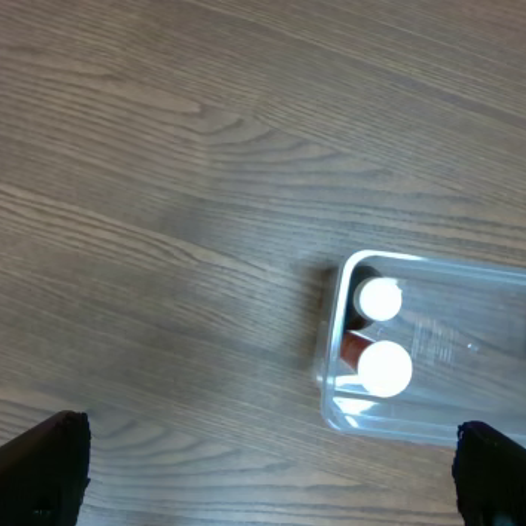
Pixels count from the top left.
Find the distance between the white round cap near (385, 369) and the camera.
29.8 centimetres.
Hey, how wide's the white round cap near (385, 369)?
3.4 centimetres.
